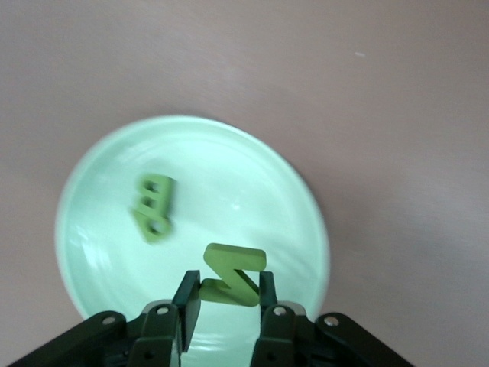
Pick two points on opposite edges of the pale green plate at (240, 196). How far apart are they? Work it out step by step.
True size ~ 19.4 cm
Edges: (56, 218), (321, 217)
Apparent size = sqrt((321 - 56)**2 + (218 - 217)**2) = 265 px
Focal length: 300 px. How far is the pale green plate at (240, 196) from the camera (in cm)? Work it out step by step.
Distance = focal length * true size / apparent size = 300 * 19.4 / 265 = 22.0 cm
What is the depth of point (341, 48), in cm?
20.4
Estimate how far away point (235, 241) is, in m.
0.231
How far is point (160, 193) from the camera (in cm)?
22.1
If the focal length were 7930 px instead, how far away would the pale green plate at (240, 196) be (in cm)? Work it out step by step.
Distance = focal length * true size / apparent size = 7930 * 19.4 / 265 = 580.5 cm
